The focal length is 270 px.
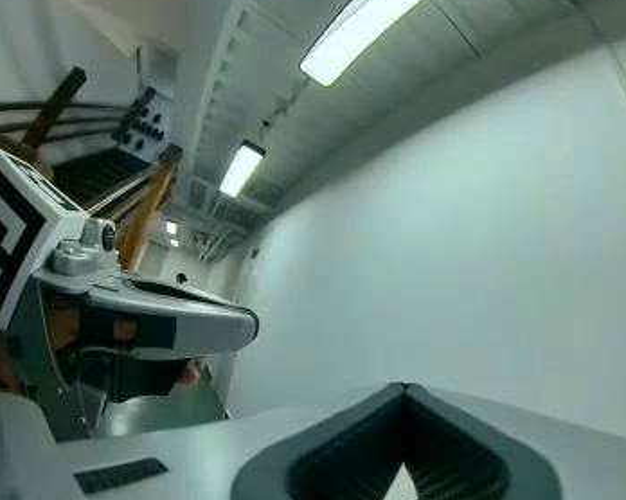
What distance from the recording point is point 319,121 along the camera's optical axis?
1.962 m

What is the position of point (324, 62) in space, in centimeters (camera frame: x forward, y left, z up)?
(143.9, -0.8, 108.8)

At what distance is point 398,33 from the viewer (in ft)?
3.760

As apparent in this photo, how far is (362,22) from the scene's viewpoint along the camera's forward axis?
1.149 meters

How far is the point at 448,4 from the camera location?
901 mm

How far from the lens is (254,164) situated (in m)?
2.587

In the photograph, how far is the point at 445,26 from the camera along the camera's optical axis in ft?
3.323

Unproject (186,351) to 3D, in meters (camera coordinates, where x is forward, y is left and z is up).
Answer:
(0.187, 0.091, -0.068)

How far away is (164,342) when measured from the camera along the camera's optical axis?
18.0 centimetres

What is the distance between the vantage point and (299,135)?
2.181 meters

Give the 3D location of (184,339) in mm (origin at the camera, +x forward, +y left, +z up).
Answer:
(187, 91, -59)

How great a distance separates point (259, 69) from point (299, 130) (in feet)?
1.858

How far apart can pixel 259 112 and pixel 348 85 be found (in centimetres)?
78.0

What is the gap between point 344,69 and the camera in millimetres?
1450
